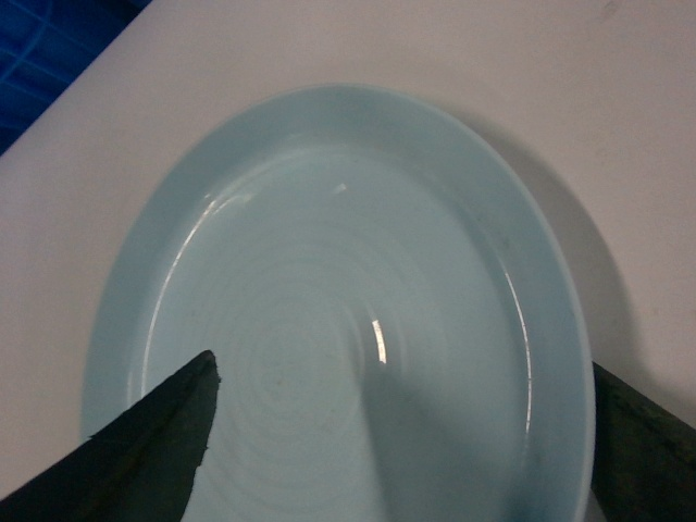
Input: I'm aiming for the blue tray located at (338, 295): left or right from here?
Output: left
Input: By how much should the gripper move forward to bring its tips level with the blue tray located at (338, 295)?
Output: roughly 0.039 meters
